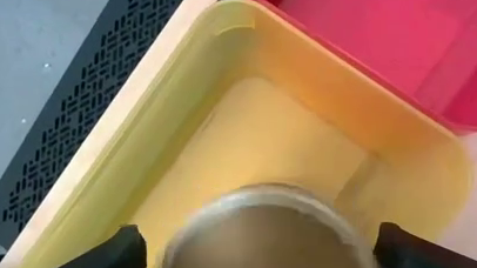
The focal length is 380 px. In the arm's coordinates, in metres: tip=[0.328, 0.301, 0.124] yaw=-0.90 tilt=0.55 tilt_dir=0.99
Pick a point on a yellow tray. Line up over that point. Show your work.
Yellow tray: at (199, 118)
Where the gripper would land: (259, 245)
Gap right in the image ≈ -0.045 m
Gap up in the image ≈ 0.072 m
Image right, in the arm's axes = (cos(yaw), sin(yaw)) = (cos(-0.90), sin(-0.90)) = (0.622, -0.783)
Image up, in the arm's axes = (-sin(yaw), cos(yaw)) = (0.783, 0.622)
Move = gap right × image right + gap up × image up = -0.045 × (0.622, -0.783) + 0.072 × (0.783, 0.622) = (0.028, 0.080) m
Target = tip + move = (0.328, 0.301) + (0.028, 0.080) = (0.356, 0.381) m
Distance to move = √(0.028² + 0.080²) = 0.085 m
Lined up already (within 0.02 m)? 0.085 ≥ 0.02, so no
